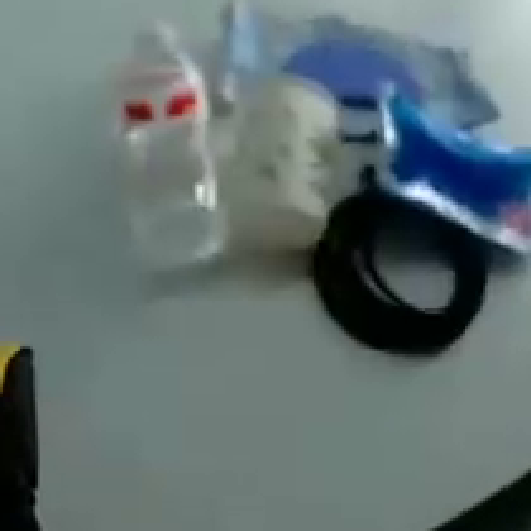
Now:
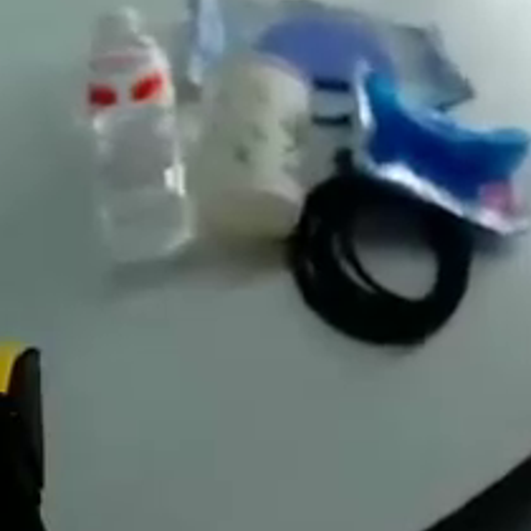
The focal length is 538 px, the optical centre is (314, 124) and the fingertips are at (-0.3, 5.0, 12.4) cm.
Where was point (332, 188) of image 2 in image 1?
[355, 205]
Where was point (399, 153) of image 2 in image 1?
[422, 172]
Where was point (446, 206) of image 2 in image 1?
[465, 223]
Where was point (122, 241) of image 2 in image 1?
[153, 250]
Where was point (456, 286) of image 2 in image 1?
[472, 302]
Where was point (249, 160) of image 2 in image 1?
[276, 177]
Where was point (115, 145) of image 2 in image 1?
[148, 159]
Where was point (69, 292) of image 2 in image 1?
[97, 298]
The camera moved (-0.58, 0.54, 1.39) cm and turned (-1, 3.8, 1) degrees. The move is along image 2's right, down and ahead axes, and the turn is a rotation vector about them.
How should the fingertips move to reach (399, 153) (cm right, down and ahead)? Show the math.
In image 1: (422, 172)
Lens distortion: small
Without the rotation = (422, 172) rotated by (1, -3.8, -1) degrees = (386, 161)
Disparity in x = 386 - 399 = -13 px
Pixels from centre = 386 - 314 = 72 px
Depth = (focal length · move right - pixels from centre · move ahead) / disparity = (538 · (-0.58) - 72 · 1.39) / (-13) = (-312.04 - 100.08) / (-13) = -412.12 / (-13) = 31.7 cm
Right of the camera = (x - centre x) · depth / focal length = (399 - 314) · 31.7 / 538 = 5.0 cm
Down from the camera = (y - centre y) · depth / focal length = (153 - 124) · 31.7 / 538 = 1.7 cm
Offset = (right, down, depth) - fingertips = (5.0, 1.7, 31.7) - (-0.3, 5.0, 12.4) = (5.3, -3.3, 19.3) cm
Would closing now pinch that exact spot? no
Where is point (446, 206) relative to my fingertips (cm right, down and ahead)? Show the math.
In image 1: (465, 223)
Lens distortion: too large to triangulate
Estimated depth ≈ 30.6 cm
Right of the camera ≈ 7.7 cm
Down from the camera ≈ 4.8 cm
Offset = (right, down, depth) - fingertips = (7.7, 4.8, 30.6) - (-0.3, 5.0, 12.4) = (8.0, -0.2, 18.2) cm
Would closing now pinch that exact spot? no
